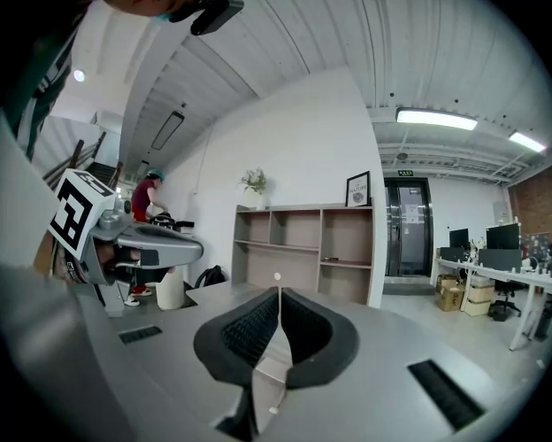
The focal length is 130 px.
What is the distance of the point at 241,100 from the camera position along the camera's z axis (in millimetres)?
1522

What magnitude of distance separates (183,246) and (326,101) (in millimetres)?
1410

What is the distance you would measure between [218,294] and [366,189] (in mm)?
1062

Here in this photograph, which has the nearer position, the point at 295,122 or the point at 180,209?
the point at 295,122

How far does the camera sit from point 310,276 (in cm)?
79.1

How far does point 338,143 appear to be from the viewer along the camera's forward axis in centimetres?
80.1

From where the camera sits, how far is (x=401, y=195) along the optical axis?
262.0 centimetres

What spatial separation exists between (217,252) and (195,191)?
97.8 cm

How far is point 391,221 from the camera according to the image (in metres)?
2.713

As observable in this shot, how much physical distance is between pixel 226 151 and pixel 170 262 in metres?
1.654

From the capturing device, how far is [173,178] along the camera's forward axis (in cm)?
238.9

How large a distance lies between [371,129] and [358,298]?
1093 mm

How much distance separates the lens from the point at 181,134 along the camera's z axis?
209.2 cm

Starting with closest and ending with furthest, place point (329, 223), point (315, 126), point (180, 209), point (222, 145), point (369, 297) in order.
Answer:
point (369, 297), point (329, 223), point (315, 126), point (222, 145), point (180, 209)

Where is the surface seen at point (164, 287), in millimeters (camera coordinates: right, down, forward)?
(-1094, 642, 997)

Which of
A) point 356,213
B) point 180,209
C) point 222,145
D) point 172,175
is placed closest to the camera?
point 356,213

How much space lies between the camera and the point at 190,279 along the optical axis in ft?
4.891

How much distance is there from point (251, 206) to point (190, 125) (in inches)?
89.38

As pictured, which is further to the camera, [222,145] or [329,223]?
[222,145]

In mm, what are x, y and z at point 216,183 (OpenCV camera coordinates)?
(-687, -428, 1434)

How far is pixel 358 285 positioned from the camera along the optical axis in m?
0.634

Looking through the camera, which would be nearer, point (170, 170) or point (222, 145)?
point (222, 145)

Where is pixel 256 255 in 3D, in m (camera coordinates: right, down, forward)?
(-0.149, 0.270, 1.017)
